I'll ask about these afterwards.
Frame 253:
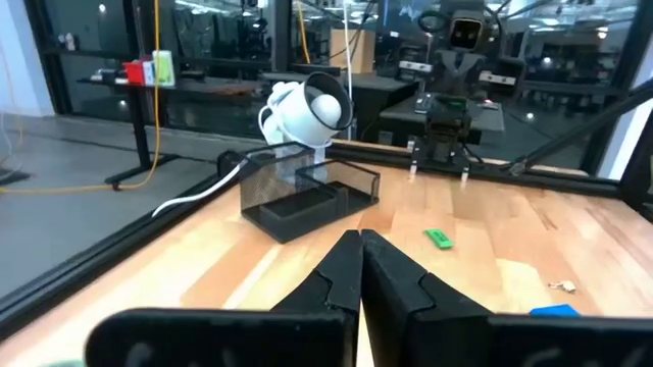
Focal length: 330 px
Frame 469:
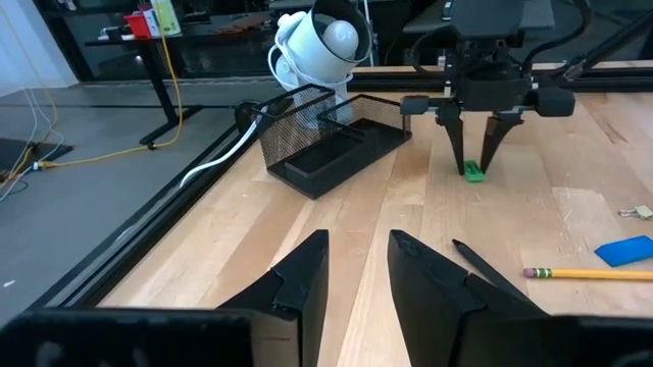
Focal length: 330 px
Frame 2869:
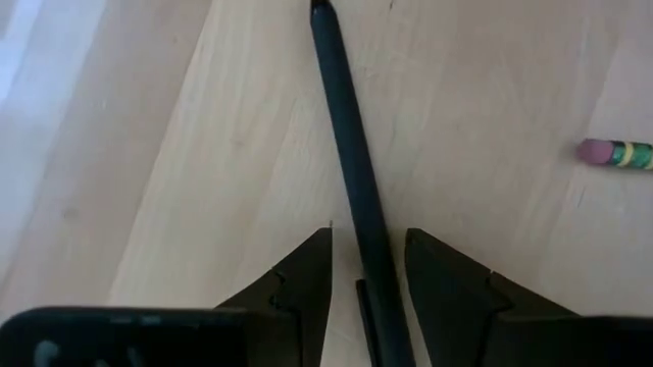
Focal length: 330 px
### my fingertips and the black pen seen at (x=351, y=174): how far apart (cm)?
2.3 cm

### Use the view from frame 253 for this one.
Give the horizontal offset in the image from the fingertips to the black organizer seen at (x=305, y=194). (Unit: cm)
Left by 4.9 cm

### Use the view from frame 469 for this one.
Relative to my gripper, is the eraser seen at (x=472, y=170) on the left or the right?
Right

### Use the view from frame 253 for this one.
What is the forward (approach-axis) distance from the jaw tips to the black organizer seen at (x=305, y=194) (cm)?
39.1 cm

